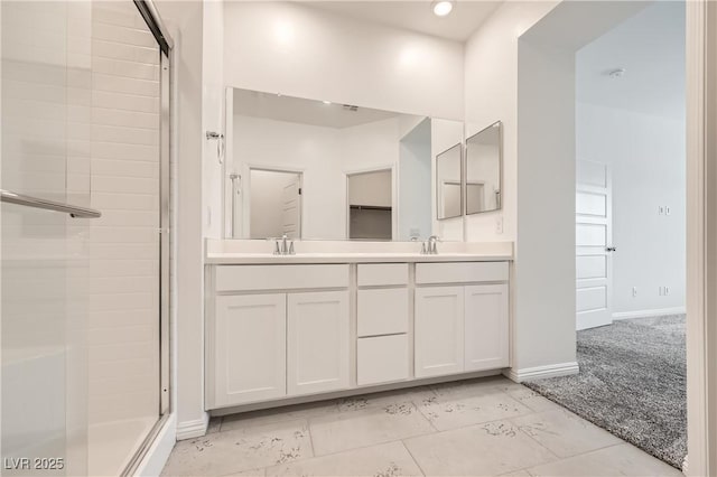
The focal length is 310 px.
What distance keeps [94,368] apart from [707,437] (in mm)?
2424

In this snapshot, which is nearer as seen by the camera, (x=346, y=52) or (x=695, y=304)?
(x=695, y=304)

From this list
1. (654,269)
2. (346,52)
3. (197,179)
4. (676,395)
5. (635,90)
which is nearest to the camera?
(197,179)

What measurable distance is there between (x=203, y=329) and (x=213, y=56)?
4.68 ft

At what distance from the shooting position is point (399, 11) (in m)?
2.27

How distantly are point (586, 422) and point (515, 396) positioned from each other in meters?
0.35

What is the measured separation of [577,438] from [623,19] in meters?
2.30

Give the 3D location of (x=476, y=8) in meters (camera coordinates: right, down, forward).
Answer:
(0.84, -1.64, 2.21)

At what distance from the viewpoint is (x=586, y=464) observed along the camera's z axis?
4.02 ft

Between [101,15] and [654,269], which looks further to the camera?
[654,269]

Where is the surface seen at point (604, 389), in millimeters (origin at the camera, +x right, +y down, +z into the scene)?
(1447, 886, 1827)

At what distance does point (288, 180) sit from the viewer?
6.90 ft

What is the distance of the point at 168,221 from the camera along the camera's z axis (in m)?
1.35

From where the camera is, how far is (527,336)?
2004 millimetres

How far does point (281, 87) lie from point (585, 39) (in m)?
2.02

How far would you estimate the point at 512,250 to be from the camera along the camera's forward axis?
6.66ft

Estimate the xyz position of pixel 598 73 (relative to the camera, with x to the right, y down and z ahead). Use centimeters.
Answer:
(232, -160, 300)

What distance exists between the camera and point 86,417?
52.5 inches

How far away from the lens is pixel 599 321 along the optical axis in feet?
10.8

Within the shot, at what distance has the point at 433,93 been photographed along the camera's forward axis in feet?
8.19

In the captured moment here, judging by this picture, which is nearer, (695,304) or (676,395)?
(695,304)

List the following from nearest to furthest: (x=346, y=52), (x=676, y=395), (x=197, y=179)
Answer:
(x=197, y=179), (x=676, y=395), (x=346, y=52)

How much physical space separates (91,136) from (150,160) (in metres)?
0.29
